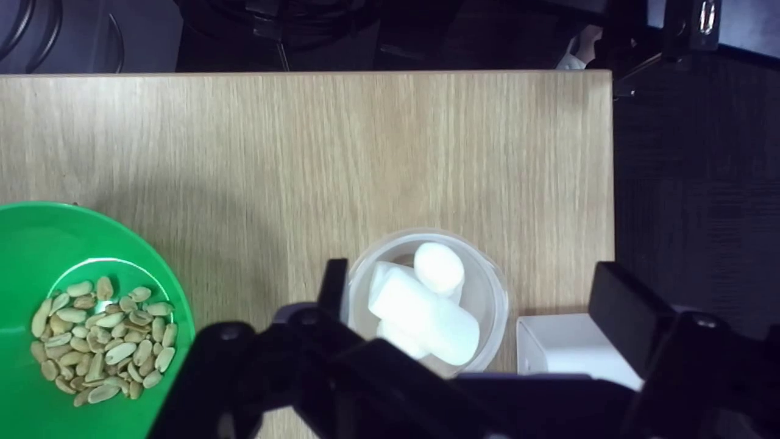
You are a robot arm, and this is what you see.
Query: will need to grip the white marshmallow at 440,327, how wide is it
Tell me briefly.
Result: Looks like 26 millimeters.
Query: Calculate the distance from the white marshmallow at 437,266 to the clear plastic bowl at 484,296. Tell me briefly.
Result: Estimated: 32 millimeters.
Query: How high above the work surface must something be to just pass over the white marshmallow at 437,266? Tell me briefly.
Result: Its top is 61 millimeters up.
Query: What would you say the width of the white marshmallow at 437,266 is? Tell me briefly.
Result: About 32 millimeters, judging by the image.
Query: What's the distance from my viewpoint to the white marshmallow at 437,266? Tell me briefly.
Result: Close to 255 millimeters.
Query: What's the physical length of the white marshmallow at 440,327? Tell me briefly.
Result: Roughly 66 millimeters at its longest.
